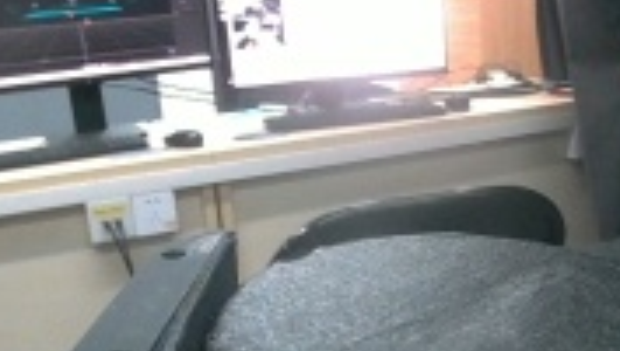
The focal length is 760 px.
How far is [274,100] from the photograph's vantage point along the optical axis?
197.4 centimetres

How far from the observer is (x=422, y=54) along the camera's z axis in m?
1.997

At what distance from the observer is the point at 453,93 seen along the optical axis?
2.062 m

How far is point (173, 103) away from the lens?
6.569 ft

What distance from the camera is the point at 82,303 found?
1526 millimetres

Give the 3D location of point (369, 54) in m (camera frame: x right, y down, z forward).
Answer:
(0.155, -0.303, 1.951)

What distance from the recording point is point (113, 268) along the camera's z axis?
60.49 inches

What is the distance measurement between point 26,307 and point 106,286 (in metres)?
0.152

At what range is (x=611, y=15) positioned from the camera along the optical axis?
1476 mm

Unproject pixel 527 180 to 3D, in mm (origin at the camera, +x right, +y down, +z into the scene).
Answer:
(544, 14, 1864)

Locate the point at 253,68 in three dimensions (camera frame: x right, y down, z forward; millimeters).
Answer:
(-129, -252, 1867)

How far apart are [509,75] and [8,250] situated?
1.433 metres

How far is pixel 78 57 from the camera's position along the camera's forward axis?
1.803 metres

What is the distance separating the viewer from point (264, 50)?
1868 millimetres

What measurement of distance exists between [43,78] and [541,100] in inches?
46.66

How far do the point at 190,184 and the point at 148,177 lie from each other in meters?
0.085
